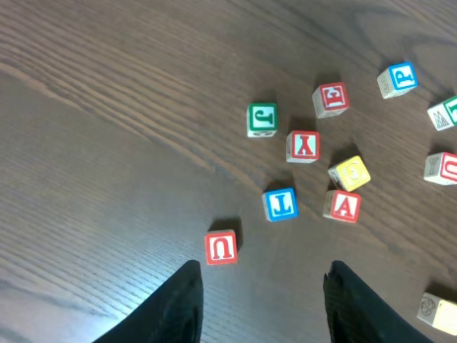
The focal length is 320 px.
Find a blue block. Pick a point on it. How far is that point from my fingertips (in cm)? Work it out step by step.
Where the fingertips would meet: at (258, 279), depth ≈ 9.5 cm
Blue block: at (280, 200), depth ≈ 33.3 cm
Ahead = object depth − fingertip depth = 33.3 − 9.5 = 23.8 cm
Right of the fingertips ≈ 2.0 cm
Down from the fingertips ≈ 0.2 cm
Distance = √(ahead² + right² + down²) = √(23.8² + 2.0² + 0.2²) = 23.9 cm
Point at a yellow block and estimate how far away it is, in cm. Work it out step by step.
Position in the image: (352, 170)
Edges: (346, 160), (359, 186)
Apparent size = √((359 − 346)² + (186 − 160)²) = 29 px
True size ≈ 3.2 cm
Distance = focal length × true size ÷ apparent size = 320 × 3.2 ÷ 29 = 35.3 cm
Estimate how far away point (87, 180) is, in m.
0.34
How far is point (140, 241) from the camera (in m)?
0.34
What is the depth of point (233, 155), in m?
0.36
